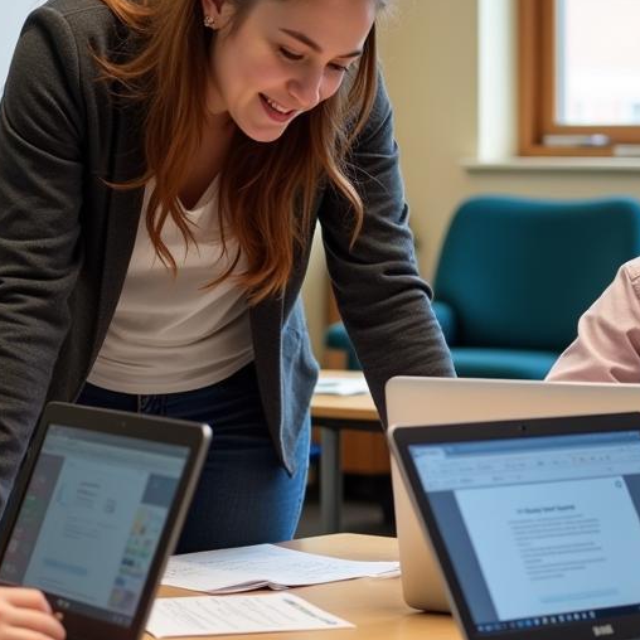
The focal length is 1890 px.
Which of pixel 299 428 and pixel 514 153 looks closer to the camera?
pixel 299 428

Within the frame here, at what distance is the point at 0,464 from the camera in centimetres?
188

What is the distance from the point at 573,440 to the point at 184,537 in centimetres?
60

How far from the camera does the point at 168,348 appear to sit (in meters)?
2.12

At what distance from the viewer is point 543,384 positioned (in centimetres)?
180

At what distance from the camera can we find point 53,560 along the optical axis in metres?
1.62

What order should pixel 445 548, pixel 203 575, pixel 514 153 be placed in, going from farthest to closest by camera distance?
pixel 514 153, pixel 203 575, pixel 445 548

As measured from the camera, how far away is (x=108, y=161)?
203 cm

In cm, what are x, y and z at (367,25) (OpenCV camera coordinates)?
(5, -31, 201)

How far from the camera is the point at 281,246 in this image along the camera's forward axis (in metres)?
2.10

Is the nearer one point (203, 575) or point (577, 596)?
point (577, 596)

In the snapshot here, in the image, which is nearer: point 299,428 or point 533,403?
point 533,403

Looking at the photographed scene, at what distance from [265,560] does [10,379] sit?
0.36 meters

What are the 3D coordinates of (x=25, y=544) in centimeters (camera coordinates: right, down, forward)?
(-26, 20, 166)

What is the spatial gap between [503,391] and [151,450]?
40 centimetres

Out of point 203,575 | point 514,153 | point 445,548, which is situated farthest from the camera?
point 514,153

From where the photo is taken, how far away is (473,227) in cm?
568

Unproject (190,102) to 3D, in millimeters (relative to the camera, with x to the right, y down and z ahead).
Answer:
(-138, -233, 2020)

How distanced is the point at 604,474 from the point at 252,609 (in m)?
0.39

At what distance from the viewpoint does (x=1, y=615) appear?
5.06 feet

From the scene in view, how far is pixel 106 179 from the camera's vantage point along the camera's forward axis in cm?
203

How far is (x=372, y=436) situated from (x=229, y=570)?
374cm

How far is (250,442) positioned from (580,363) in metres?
0.40
